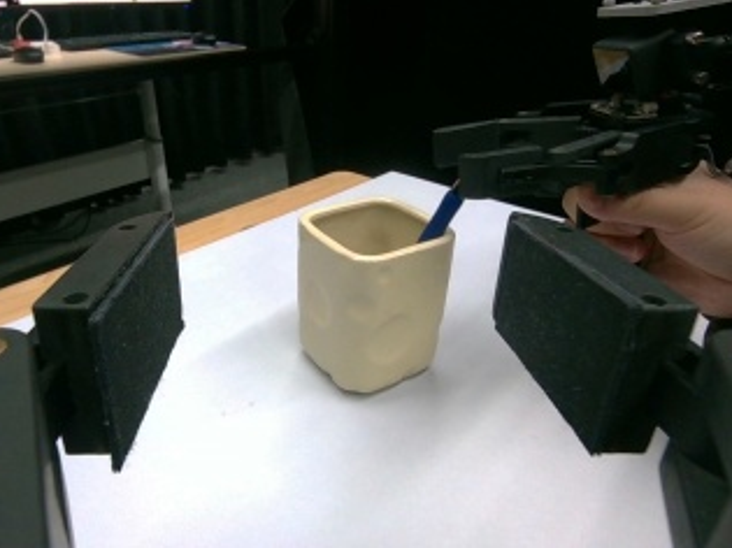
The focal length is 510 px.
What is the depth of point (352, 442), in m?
0.307
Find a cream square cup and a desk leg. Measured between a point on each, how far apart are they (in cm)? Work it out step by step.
Cream square cup: pixel (370, 275), depth: about 28.8 cm
Desk leg: pixel (149, 96), depth: about 173.1 cm
Difference in the image plane: about 82.8 cm
Depth difference = 173.1 - 28.8 = 144.3 cm
Total distance = sqrt(difference in the image plane^2 + depth difference^2) = sqrt(82.8^2 + 144.3^2) = 166.4 cm
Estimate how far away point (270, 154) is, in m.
2.760
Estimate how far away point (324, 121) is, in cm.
147.6
